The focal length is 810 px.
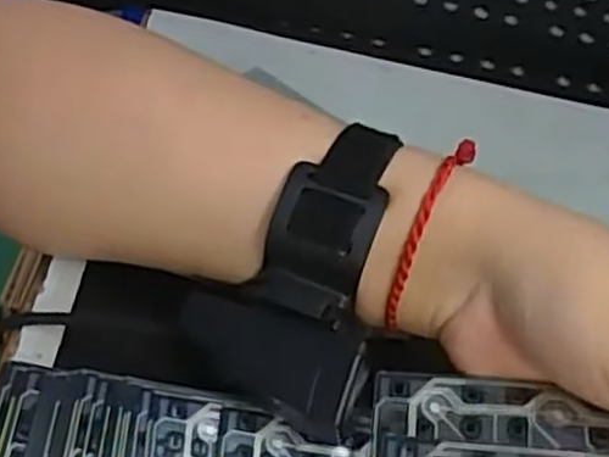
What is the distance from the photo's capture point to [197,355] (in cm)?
30.0

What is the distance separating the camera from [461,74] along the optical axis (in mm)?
488

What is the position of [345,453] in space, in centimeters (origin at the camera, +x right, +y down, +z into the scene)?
(1.4, 7.8, 29.2)

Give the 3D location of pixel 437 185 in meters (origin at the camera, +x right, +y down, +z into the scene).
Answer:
(0.045, -0.015, 0.283)

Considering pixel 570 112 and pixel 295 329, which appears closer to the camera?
pixel 295 329

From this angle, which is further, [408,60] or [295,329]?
[408,60]

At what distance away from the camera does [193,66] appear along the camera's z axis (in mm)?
320

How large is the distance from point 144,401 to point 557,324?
139 millimetres

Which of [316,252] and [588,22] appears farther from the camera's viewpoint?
[588,22]

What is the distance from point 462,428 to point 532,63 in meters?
0.292

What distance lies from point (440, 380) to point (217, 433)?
0.078 m

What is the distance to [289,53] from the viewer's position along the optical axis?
46.8 cm

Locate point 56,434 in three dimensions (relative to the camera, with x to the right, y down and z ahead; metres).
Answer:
(-0.086, 0.072, 0.283)

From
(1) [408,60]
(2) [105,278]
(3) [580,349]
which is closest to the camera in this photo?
(3) [580,349]

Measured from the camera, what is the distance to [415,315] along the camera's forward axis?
291 millimetres

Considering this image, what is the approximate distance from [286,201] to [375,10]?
0.235 metres

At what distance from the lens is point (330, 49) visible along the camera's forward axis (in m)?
0.472

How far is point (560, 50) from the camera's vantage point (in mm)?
509

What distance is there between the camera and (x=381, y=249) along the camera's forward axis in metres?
0.280

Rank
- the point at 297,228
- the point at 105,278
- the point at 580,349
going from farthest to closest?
1. the point at 105,278
2. the point at 297,228
3. the point at 580,349

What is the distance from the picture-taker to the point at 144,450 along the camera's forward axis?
278 millimetres

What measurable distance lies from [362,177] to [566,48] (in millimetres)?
277

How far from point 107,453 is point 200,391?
0.129 ft
